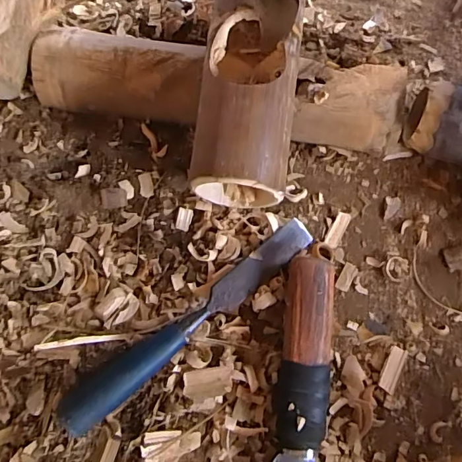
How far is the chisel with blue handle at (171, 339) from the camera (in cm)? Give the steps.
Edges: (61, 422), (307, 228)
Actual size ≈ 23.8 cm
Size in pixels = sqrt((307 - 61)^2 + (422 - 228)^2) = 313 px
Focal length ≈ 450 px
Depth = focal length * actual size / size in pixels = 450 * 23.8 / 313 = 34.2 cm
